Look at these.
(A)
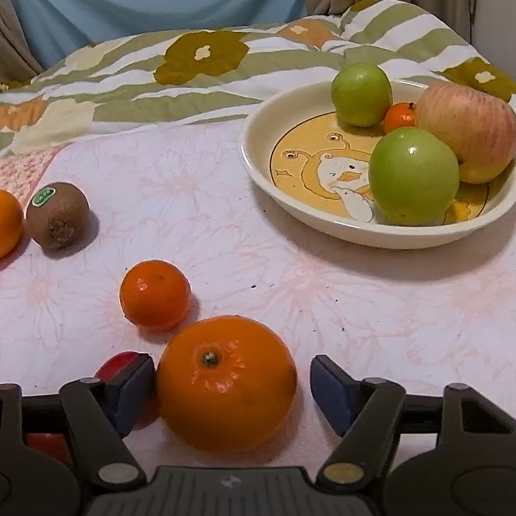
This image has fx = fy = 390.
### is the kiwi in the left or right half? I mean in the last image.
left

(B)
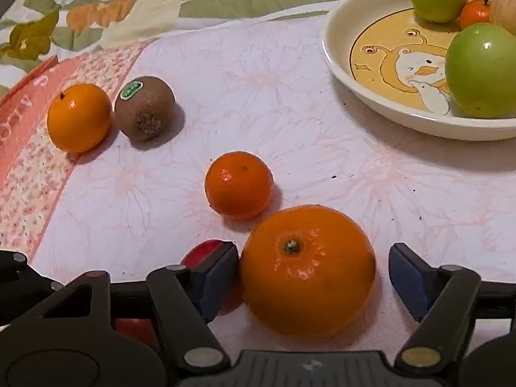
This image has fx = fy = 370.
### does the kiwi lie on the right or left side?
left

